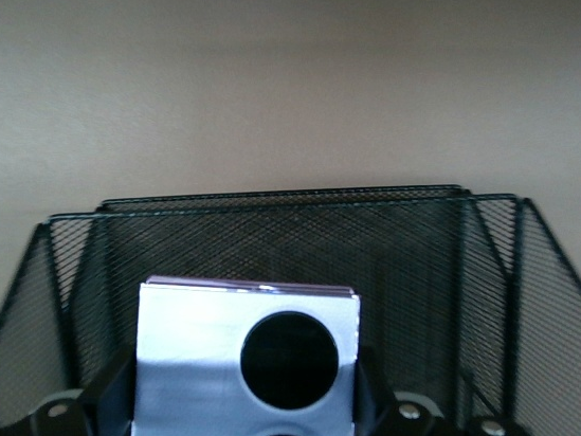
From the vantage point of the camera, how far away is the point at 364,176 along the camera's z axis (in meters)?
0.276

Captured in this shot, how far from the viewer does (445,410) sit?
0.996 ft

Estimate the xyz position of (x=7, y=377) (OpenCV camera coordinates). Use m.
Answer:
(-0.110, 0.062, 0.156)

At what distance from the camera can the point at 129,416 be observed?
0.138 m

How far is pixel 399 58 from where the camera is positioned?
0.268 meters

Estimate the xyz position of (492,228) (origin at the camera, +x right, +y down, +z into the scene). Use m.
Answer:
(0.124, 0.006, 0.254)

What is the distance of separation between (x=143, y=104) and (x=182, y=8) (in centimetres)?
6.4

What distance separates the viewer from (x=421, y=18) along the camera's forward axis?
0.265 meters

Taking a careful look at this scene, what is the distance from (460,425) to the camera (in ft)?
0.984

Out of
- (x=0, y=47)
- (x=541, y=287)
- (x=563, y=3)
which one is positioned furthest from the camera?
(x=563, y=3)

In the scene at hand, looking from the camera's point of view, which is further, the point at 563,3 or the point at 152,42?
the point at 563,3

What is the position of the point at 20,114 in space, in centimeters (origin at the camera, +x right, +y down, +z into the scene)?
(-17.1, -6.5, 25.0)

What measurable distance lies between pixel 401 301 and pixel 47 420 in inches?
9.18

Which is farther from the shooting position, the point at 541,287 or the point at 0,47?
the point at 0,47

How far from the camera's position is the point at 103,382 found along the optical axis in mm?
123

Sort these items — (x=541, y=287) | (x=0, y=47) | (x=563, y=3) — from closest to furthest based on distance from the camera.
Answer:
(x=541, y=287)
(x=0, y=47)
(x=563, y=3)

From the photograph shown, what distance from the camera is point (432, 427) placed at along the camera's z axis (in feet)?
0.347

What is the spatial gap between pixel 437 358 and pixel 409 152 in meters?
0.149

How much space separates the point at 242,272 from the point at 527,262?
0.546ft

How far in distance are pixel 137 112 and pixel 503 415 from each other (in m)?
0.289

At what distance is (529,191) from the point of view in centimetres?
28.9

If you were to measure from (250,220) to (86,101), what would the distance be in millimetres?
129
